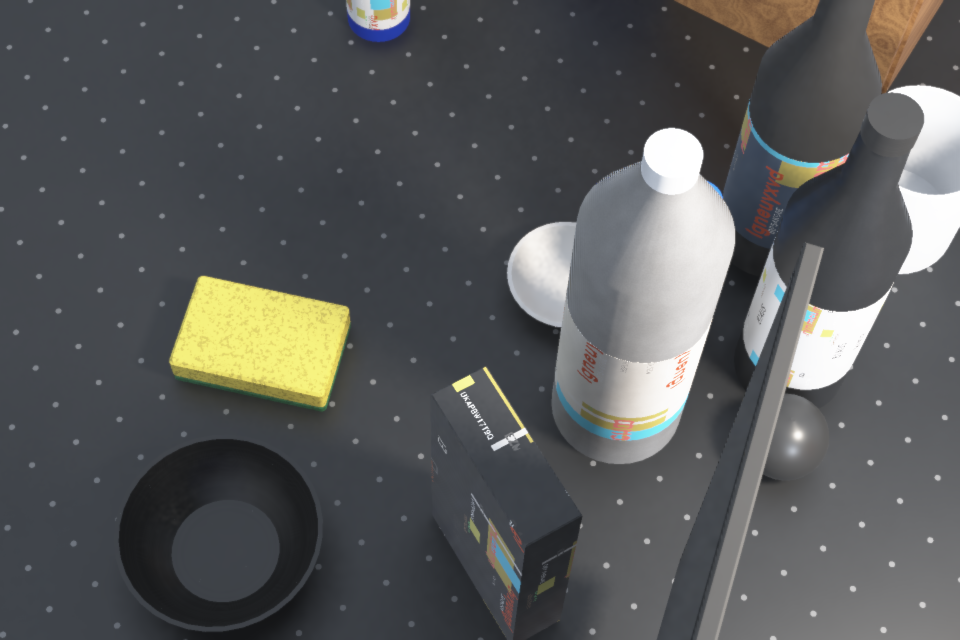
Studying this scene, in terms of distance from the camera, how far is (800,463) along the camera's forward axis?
41.71 inches

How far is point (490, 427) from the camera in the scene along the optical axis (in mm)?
905

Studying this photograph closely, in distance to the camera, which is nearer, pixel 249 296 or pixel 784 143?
pixel 784 143

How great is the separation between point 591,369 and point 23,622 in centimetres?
39.3

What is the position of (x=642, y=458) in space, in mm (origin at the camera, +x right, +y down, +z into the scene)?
(108, 92, 1101)

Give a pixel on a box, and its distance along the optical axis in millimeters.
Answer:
(501, 505), 885 millimeters

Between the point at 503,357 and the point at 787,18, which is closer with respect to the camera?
the point at 503,357

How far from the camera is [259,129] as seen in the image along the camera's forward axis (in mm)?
1217

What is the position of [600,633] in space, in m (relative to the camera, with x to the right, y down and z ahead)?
(0.076, 0.199, 1.049)

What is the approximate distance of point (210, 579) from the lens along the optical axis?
3.463 ft

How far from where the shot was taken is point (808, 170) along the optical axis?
1.043 metres

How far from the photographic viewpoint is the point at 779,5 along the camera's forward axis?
3.990 feet

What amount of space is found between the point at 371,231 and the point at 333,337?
0.104m

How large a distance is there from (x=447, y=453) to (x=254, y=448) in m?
0.171

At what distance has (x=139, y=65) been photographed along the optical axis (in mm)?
1241

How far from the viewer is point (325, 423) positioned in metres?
1.111

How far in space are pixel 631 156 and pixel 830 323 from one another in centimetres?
26.4
